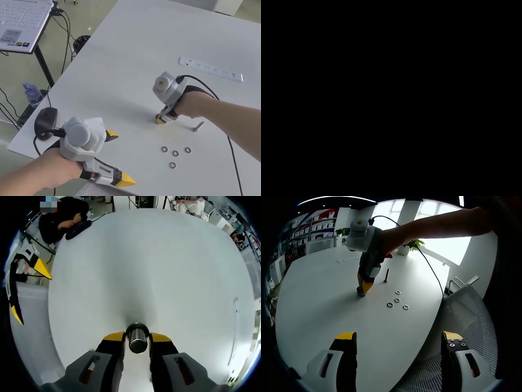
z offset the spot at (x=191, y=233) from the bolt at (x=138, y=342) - 10.6cm
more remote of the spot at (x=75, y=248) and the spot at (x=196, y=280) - The spot at (x=75, y=248)
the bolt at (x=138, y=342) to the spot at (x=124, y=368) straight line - 10.9cm
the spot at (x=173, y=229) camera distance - 18.5cm
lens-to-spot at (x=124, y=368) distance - 12.5cm
